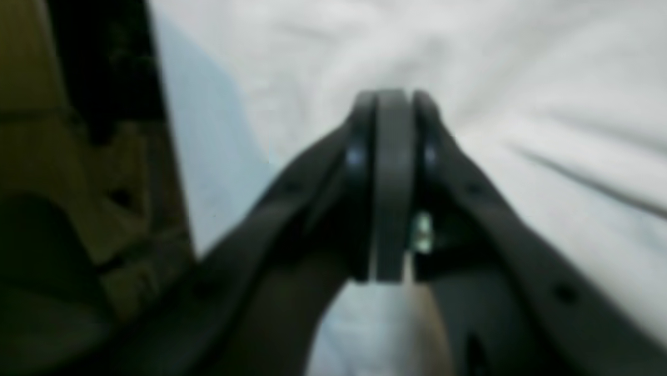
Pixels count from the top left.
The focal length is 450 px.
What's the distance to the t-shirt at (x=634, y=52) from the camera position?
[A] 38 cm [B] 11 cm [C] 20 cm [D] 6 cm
B
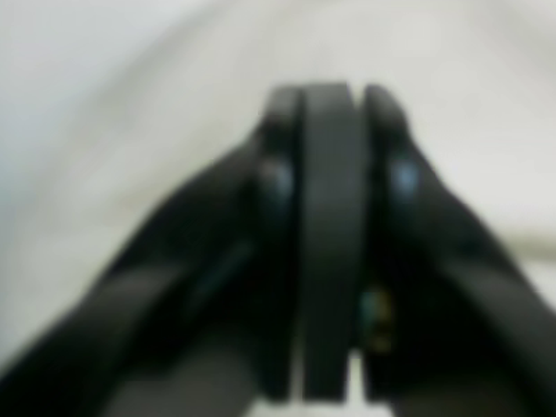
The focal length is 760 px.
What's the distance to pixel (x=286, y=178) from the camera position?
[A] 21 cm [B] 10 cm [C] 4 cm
B
